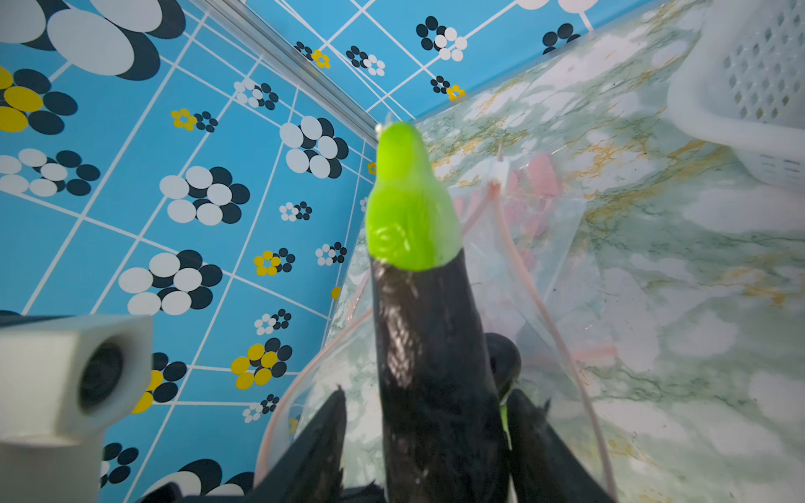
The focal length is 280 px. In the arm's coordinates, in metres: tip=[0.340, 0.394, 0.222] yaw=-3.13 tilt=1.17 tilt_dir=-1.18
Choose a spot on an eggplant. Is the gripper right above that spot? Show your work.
Eggplant: pixel (431, 348)
Where the gripper would land: (420, 406)
Gap right in the picture ~ 0.020 m
Gap up in the picture ~ 0.012 m
Picture right, in the arm's axes = (cos(yaw), sin(yaw)) = (cos(-3.13), sin(-3.13)) = (-1.000, -0.012)
Picture up, in the arm's axes = (-sin(yaw), cos(yaw)) = (0.012, -1.000)
Move = gap right * picture right + gap up * picture up = 0.020 * (-1.000, -0.012) + 0.012 * (0.012, -1.000) = (-0.020, -0.012) m
Goal = tip + move = (0.340, 0.394) + (-0.020, -0.012) = (0.320, 0.382) m
Length of the move = sqrt((-0.020)**2 + (-0.012)**2) = 0.023 m
Lined up (within 0.02 m)? 0.023 >= 0.02, so no
